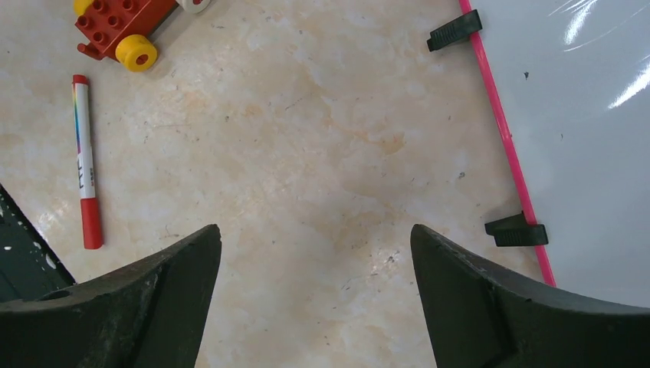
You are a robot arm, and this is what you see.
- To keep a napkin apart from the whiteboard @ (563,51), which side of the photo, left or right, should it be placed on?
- left
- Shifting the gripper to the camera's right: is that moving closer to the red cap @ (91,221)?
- no
